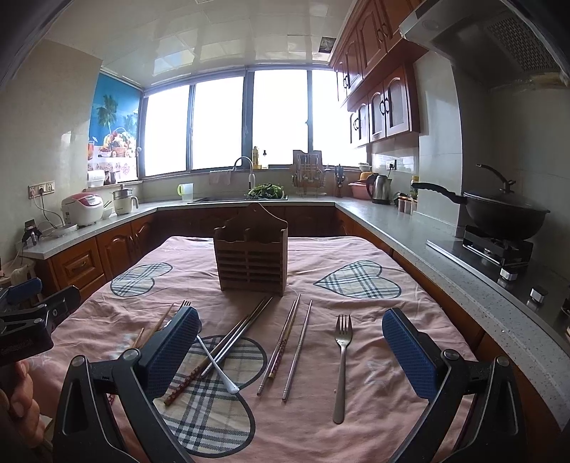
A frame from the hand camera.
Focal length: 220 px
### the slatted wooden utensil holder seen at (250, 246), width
150 millimeters

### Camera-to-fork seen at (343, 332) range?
325 millimeters

